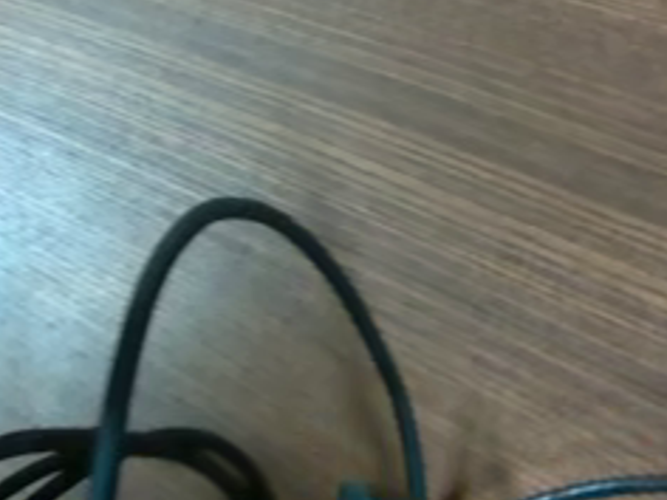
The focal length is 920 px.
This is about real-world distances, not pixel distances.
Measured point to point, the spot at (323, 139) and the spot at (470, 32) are 52mm apart.
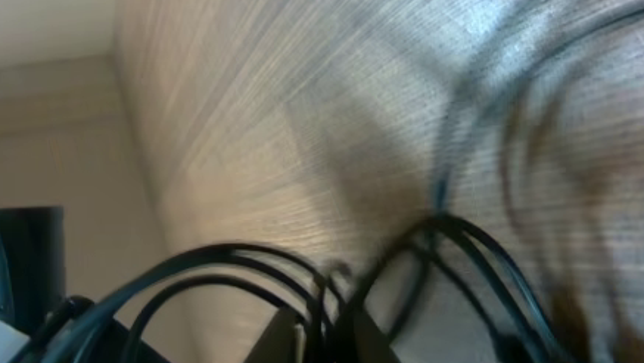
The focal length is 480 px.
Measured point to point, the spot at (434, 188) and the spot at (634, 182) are 84mm apart.
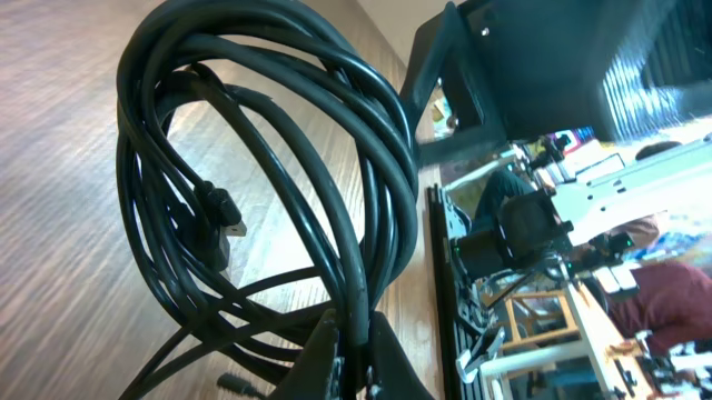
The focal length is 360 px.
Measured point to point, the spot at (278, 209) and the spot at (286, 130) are 233mm apart.
